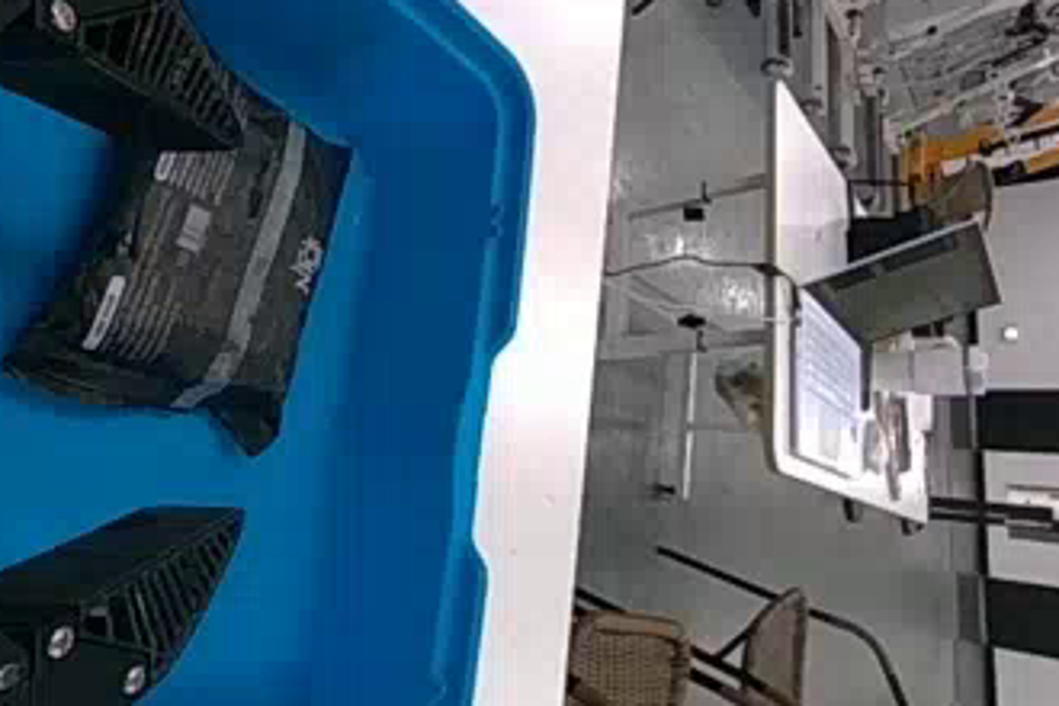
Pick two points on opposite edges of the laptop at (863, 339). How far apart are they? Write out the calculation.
Real size ≈ 33.9 cm
Endpoints: (794, 423), (958, 225)
Size in pixels = sqrt((958 - 794)^2 + (423 - 225)^2) = 257 px
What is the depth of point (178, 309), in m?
0.22
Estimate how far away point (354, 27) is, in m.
0.26
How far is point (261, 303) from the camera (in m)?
0.24
